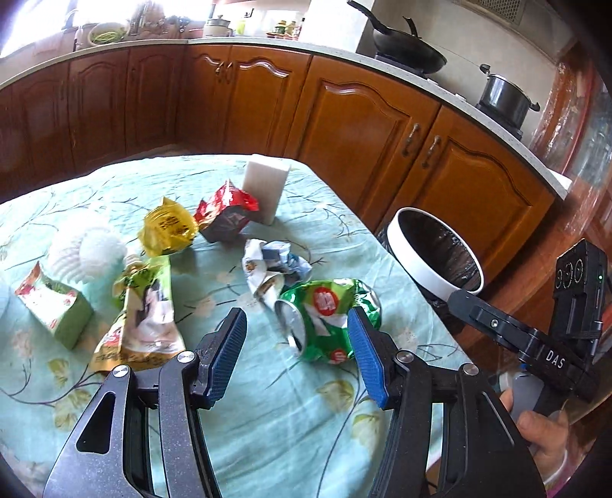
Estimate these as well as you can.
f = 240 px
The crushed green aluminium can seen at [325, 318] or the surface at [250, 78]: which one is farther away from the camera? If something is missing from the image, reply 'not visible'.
surface at [250, 78]
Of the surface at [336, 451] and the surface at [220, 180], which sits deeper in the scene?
surface at [220, 180]
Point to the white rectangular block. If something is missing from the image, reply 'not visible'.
[266, 192]
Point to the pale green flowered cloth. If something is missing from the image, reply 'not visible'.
[268, 414]
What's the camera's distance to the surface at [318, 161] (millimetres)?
804
